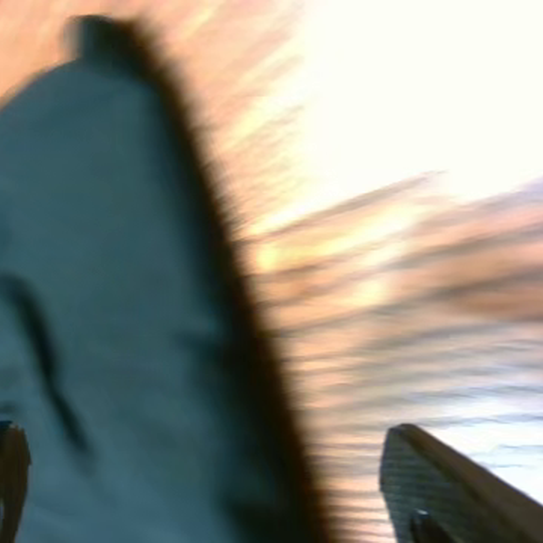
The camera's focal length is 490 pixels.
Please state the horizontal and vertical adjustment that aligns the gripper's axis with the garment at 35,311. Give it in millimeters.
left by 75 millimeters and down by 35 millimeters
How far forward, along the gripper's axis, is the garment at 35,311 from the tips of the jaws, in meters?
0.12 meters
